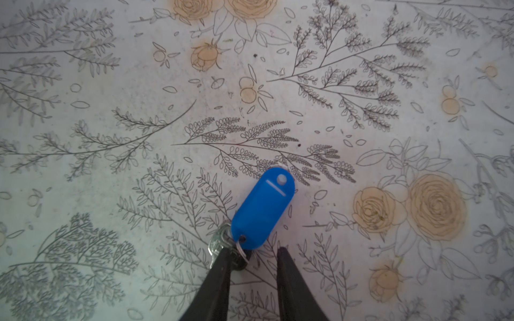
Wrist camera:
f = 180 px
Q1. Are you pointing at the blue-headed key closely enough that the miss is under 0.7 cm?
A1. No.

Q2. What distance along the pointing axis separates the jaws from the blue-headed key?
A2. 1.5 cm ahead.

